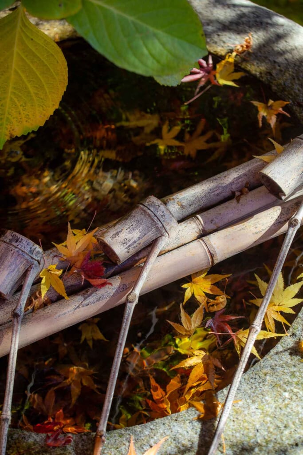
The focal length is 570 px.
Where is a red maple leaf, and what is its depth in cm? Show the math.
Location: (221, 324)
Endpoints: (212, 330), (242, 316)
Size in the image = sqrt((242 - 212)^2 + (330 - 316)^2) = 33 px
Physical size ≈ 4.1 cm
Depth = focal length * physical size / size in the image = 570 * 4.1 / 33 = 70.8 cm
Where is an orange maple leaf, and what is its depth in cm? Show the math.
Location: (270, 112)
Endpoints: (257, 114), (288, 103)
Size in the image = sqrt((288 - 257)^2 + (114 - 103)^2) = 33 px
Physical size ≈ 4.7 cm
Depth = focal length * physical size / size in the image = 570 * 4.7 / 33 = 81.2 cm
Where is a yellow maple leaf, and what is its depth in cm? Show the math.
Location: (243, 339)
Endpoints: (234, 342), (285, 333)
Size in the image = sqrt((285 - 234)^2 + (342 - 333)^2) = 52 px
Physical size ≈ 6.2 cm
Depth = focal length * physical size / size in the image = 570 * 6.2 / 52 = 68.0 cm
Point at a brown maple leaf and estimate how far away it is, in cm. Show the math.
Location: (197, 140)
Endpoints: (186, 155), (205, 120)
Size in the image = sqrt((205 - 186)^2 + (155 - 120)^2) = 40 px
Physical size ≈ 5.8 cm
Depth = focal length * physical size / size in the image = 570 * 5.8 / 40 = 82.7 cm
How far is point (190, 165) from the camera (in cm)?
81.5
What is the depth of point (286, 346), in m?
0.637
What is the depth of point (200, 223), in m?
0.666
